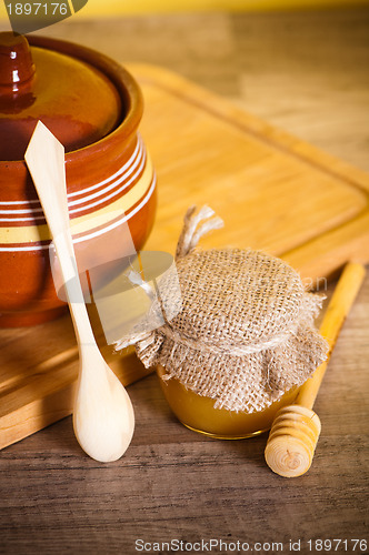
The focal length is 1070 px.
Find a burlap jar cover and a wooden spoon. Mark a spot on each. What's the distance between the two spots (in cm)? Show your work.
Burlap jar cover: at (233, 324), depth: about 55.0 cm
Wooden spoon: at (95, 374), depth: about 57.1 cm
Gap across the image: about 7.8 cm
Depth gap = 57.1 - 55.0 = 2.1 cm
Total distance = sqrt(gap across the image^2 + depth gap^2) = sqrt(7.8^2 + 2.1^2) = 8.1 cm
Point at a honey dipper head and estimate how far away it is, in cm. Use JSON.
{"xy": [292, 441], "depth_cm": 55.2}
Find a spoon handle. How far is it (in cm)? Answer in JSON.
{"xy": [58, 217], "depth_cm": 57.1}
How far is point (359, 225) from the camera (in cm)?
73.4
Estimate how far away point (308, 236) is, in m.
0.73
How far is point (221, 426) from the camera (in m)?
0.59
